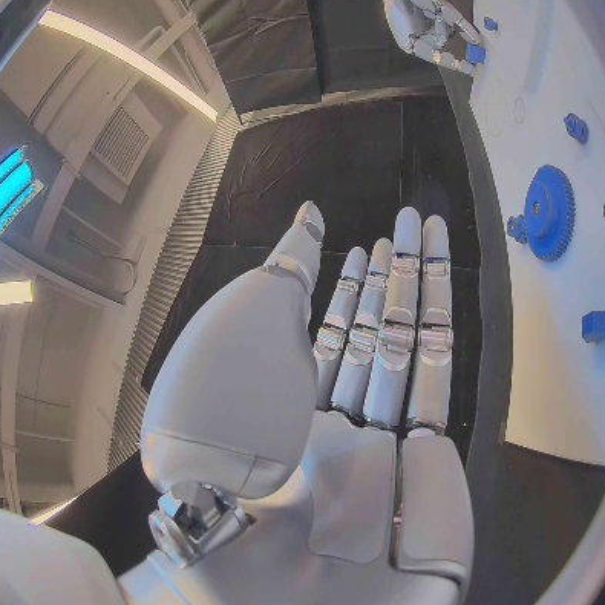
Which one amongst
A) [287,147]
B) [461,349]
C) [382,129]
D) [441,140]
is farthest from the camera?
[287,147]

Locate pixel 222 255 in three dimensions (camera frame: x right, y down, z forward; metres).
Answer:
(-0.417, -0.199, 1.031)

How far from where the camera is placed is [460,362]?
554 millimetres

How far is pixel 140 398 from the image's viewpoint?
961 mm

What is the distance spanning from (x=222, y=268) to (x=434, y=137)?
1.152 meters

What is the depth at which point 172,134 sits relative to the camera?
1.775 m

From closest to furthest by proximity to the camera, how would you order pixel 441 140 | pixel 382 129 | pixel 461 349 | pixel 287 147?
pixel 461 349 → pixel 441 140 → pixel 382 129 → pixel 287 147

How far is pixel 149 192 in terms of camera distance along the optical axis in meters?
1.561

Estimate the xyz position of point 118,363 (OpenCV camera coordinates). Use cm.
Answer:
(-131.4, 37.8, 112.3)

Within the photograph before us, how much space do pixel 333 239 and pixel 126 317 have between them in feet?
5.091

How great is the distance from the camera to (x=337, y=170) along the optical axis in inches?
34.84

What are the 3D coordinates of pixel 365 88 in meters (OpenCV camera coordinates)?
(0.424, -1.085, 1.030)

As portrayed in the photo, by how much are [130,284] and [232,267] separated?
3.563 feet

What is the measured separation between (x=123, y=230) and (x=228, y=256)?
4.738 feet

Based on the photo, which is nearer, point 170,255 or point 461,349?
point 461,349

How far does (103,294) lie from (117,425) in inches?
36.02

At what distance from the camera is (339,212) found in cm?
82.9

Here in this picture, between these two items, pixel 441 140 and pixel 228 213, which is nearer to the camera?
pixel 441 140

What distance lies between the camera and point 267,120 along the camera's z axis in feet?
4.057

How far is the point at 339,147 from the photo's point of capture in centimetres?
92.1

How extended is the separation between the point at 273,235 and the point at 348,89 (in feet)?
3.186

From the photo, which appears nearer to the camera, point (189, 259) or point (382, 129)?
point (382, 129)

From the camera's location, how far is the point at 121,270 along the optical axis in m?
1.394
